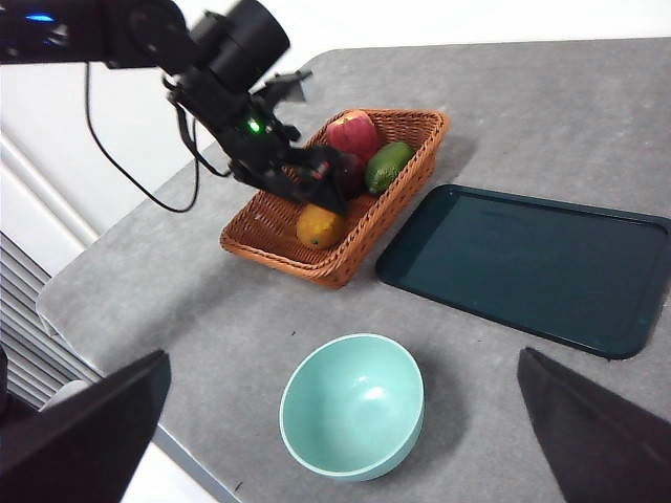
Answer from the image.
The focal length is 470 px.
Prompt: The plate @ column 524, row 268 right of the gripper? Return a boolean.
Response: True

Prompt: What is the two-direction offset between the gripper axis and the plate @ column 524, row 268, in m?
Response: Right 0.178 metres and down 0.114 metres

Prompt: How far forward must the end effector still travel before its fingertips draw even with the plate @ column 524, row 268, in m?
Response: 0.325 metres

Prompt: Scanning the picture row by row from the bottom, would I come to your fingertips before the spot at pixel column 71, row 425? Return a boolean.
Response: False

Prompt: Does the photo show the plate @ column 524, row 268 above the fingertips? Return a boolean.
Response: True

